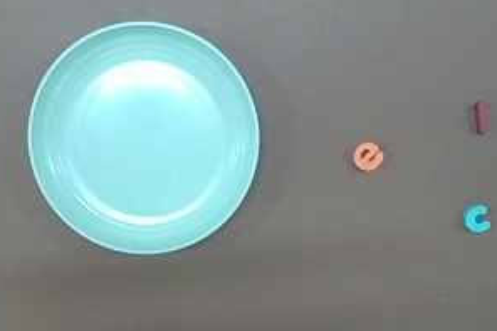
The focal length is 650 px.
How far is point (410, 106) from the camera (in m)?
0.579
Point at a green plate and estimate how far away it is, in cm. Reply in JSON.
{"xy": [145, 118], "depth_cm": 56.9}
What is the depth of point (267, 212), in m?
0.592
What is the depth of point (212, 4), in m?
0.560
